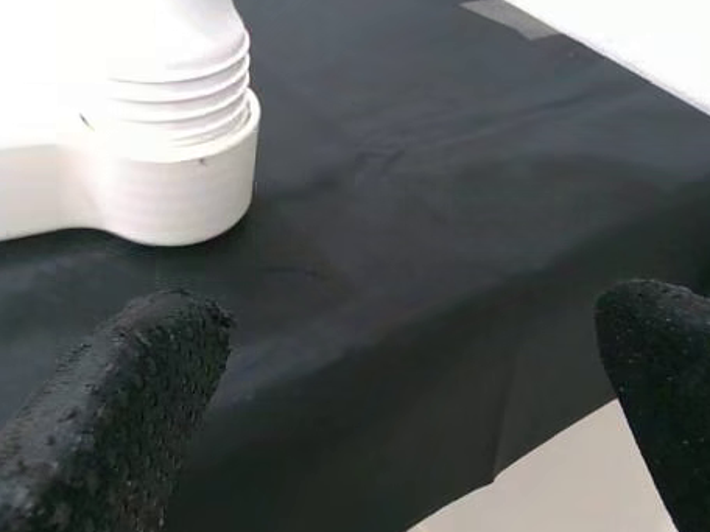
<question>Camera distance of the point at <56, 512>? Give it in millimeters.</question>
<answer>approximately 59 mm</answer>
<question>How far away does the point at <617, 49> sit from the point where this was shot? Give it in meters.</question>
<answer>approximately 0.394 m</answer>
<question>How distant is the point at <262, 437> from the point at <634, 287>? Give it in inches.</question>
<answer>approximately 5.7 in</answer>
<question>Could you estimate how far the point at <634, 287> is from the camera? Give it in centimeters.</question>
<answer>approximately 9.5 cm</answer>
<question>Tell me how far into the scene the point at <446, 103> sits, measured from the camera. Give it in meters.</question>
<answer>approximately 0.341 m</answer>
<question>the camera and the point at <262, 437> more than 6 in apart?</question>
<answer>yes</answer>
